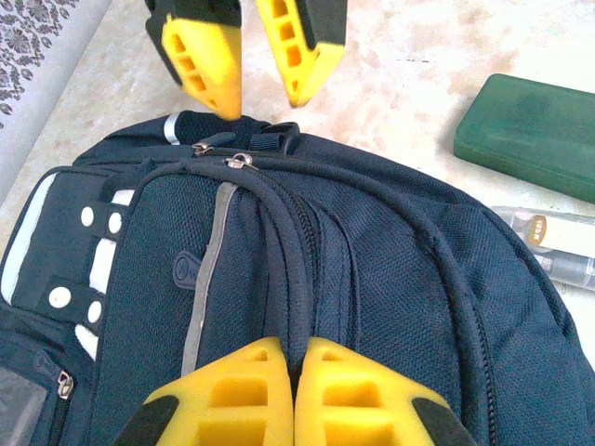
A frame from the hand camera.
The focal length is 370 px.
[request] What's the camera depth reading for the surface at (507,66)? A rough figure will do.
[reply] About 31 centimeters.
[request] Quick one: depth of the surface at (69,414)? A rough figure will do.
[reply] I'd say 24 centimeters.
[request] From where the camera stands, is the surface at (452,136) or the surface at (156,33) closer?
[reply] I'd say the surface at (156,33).
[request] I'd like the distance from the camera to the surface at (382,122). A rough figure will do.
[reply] Estimated at 33 centimeters.
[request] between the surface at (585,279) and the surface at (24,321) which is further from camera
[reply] It would be the surface at (24,321).
